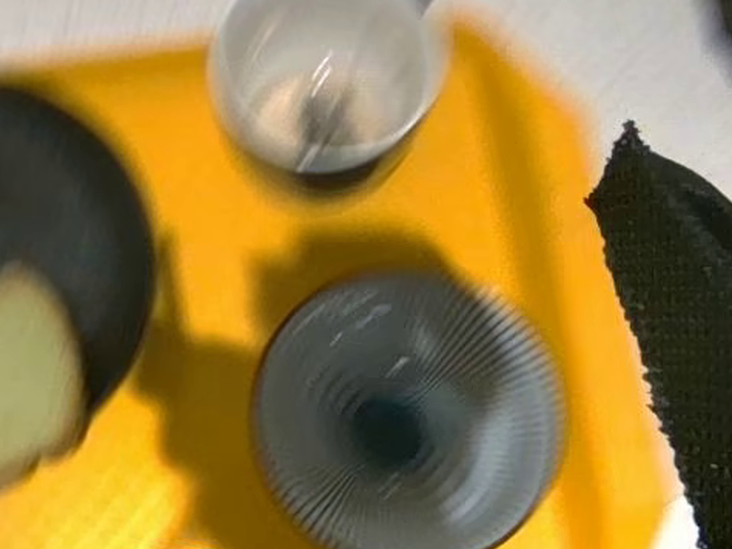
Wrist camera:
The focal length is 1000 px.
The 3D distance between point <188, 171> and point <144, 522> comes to 6.5 inches.
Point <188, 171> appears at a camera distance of 18.8 inches.
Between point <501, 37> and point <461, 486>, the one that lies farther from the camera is point <501, 37>.
